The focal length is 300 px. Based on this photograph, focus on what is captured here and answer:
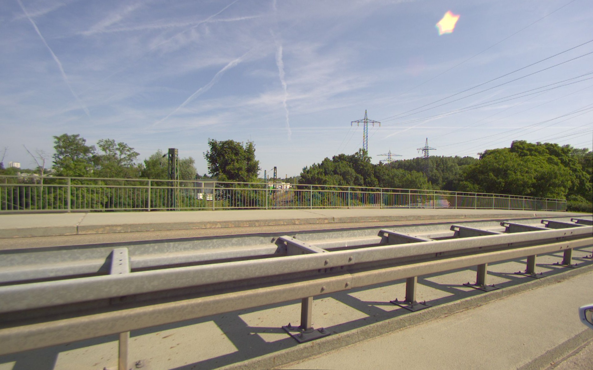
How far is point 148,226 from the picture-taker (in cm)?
909

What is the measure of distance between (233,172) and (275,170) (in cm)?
3030

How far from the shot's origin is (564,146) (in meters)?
45.9

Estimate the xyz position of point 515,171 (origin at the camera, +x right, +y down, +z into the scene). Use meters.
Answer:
(20.02, -1.39, 28.13)

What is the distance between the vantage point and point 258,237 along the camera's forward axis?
786 cm

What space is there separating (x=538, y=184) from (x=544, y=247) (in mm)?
31934

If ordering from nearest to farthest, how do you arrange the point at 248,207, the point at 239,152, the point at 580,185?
the point at 248,207 < the point at 239,152 < the point at 580,185

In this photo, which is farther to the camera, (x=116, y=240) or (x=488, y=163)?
(x=488, y=163)

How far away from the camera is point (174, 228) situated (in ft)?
30.5

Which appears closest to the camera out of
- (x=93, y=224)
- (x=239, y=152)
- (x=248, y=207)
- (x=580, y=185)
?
(x=93, y=224)

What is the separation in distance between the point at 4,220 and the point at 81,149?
48.9 meters

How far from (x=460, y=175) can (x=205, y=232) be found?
33175 mm

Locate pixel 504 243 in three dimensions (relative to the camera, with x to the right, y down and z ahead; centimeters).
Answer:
(240, 63, 355)

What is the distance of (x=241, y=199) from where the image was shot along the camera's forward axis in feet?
54.6

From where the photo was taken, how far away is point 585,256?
232 inches

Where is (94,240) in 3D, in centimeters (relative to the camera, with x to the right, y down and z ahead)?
(-464, 118, 691)

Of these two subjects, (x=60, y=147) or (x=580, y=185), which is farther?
(x=60, y=147)

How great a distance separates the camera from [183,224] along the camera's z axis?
960 cm

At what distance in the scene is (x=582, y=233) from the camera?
4.80 meters

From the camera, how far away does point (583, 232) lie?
4840mm

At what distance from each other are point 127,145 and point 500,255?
190 feet

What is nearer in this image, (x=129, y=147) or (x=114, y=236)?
(x=114, y=236)

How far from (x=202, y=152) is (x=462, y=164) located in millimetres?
28944
